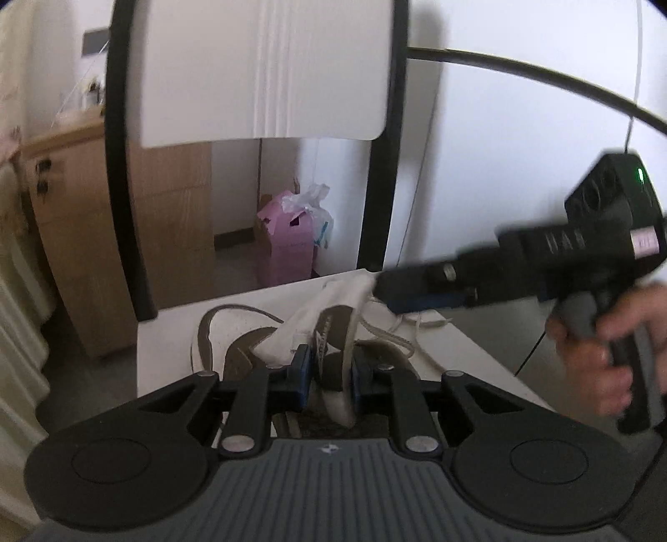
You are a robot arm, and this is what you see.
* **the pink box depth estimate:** 0.872 m.
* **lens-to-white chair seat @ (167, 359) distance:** 0.272 m.
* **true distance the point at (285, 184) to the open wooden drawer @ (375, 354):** Can't see any open wooden drawer.
